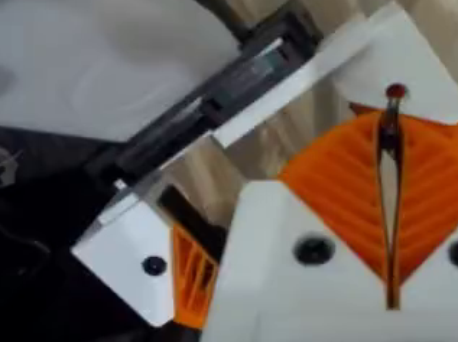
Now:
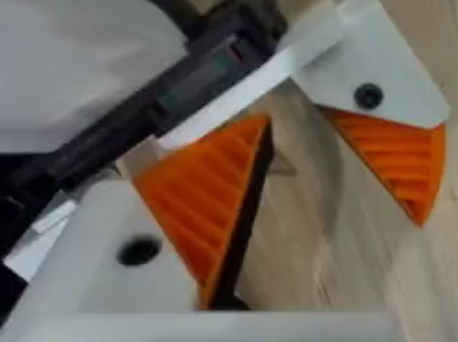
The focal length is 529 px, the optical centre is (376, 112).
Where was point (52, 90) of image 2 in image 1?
[136, 82]
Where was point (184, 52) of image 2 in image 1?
[237, 53]
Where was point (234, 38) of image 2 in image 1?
[280, 41]
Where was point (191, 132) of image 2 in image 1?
[241, 126]
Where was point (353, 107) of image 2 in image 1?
[383, 104]
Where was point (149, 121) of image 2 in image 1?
[207, 116]
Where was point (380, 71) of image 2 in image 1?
[407, 71]
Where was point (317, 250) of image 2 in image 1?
hidden
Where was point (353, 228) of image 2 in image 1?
hidden
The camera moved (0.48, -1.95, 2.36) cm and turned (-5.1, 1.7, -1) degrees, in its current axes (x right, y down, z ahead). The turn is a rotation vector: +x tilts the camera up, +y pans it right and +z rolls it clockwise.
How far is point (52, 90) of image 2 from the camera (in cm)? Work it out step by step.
Match in image 1: (136, 82)
Lens distortion: small
Without the rotation = (136, 82) rotated by (5.1, -1.7, 1) degrees = (115, 29)
Shift in x = 115 - 52 = 63 px
Pixels from centre = 115 - 376 = -261 px
Depth = (focal length * move right - pixels from centre * move ahead) / shift = (529 * 0.48 - (-261) * 2.36) / 63 = (253.92 - (-615.96)) / 63 = 869.88 / 63 = 13.8 cm
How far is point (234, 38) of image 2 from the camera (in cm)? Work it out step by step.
Match in image 1: (280, 41)
Lens distortion: small
Without the rotation = (280, 41) rotated by (5.1, -1.7, 1) degrees = (264, -10)
Shift in y = -10 - 38 = -48 px
Pixels from centre = -10 - 112 = -122 px
Depth = (focal length * move down - pixels from centre * move ahead) / shift = (529 * (-1.95) - (-122) * 2.36) / (-48) = (-1031.55 - (-287.92)) / (-48) = -743.63 / (-48) = 15.5 cm
